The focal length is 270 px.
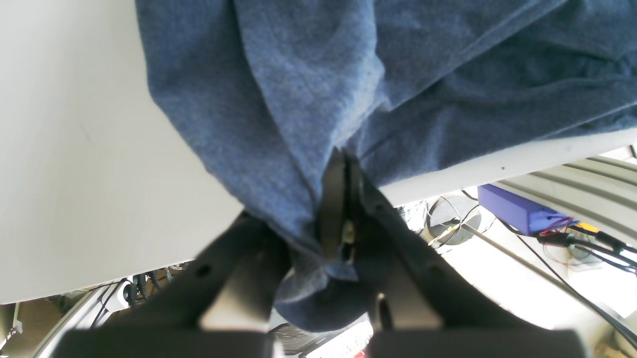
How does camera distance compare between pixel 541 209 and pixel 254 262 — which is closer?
pixel 254 262

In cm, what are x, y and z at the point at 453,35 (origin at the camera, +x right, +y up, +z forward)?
(7.1, 8.0, 14.7)

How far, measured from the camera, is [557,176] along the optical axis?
33.3 cm

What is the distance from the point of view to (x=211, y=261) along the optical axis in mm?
68

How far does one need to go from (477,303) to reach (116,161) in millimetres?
219

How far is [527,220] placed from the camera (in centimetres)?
37.4

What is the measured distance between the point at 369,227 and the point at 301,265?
3.1cm

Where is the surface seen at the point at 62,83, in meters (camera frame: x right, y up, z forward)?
(-0.166, 0.062, 0.169)

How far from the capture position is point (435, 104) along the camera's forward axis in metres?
0.164

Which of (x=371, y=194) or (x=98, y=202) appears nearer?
(x=371, y=194)

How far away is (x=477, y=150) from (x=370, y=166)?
0.066 meters

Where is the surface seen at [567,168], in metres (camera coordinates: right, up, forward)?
(0.293, 0.016, 0.321)

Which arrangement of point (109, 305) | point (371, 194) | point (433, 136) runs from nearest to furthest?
point (371, 194), point (433, 136), point (109, 305)

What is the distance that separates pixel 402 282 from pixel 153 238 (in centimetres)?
19.9

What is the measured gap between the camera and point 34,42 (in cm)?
16.1

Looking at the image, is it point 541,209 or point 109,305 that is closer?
point 541,209

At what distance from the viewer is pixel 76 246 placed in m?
0.198

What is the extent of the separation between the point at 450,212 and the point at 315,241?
3.605 feet

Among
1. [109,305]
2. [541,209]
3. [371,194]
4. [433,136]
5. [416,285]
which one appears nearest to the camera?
[416,285]

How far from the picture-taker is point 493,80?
0.545ft

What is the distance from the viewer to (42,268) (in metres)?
0.201

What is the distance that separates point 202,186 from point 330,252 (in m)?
0.133

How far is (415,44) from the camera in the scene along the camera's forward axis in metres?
0.147
